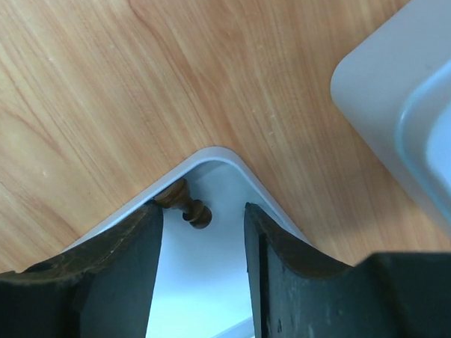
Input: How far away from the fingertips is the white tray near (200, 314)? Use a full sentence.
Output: The white tray near (200, 314) sits 2.8 inches from the gripper's fingertips.
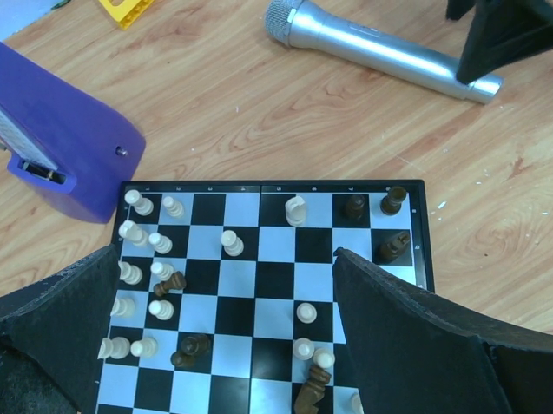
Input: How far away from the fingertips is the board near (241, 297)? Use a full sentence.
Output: The board near (241, 297) sits 7.1 inches from the gripper's fingertips.
